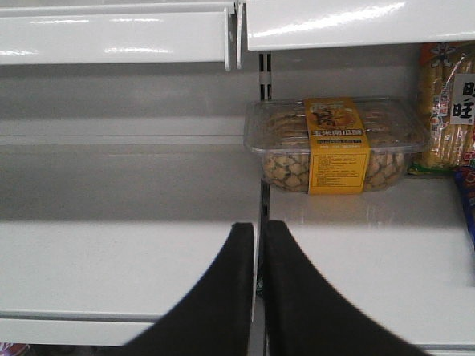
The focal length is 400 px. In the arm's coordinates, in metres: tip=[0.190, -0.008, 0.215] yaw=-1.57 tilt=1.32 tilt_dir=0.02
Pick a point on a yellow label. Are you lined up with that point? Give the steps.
Yellow label: at (339, 145)
Going straight down, the gripper lands: below the picture
Gap right in the picture ≈ 0.097 m
Gap up in the picture ≈ 0.322 m
Picture right, in the arm's axes = (cos(yaw), sin(yaw)) = (cos(-1.57), sin(-1.57)) = (0.001, -1.000)
Picture up, in the arm's axes = (-sin(yaw), cos(yaw)) = (1.000, 0.001)
Move = gap right × picture right + gap up × picture up = 0.097 × (0.001, -1.000) + 0.322 × (1.000, 0.001) = (0.322, -0.097) m
Target = tip + move = (0.190, -0.008) + (0.322, -0.097) = (0.512, -0.105) m
Length of the move = √(0.322² + (-0.097)²) = 0.336 m
Lined up (within 0.02 m)? 0.336 ≥ 0.02, so no
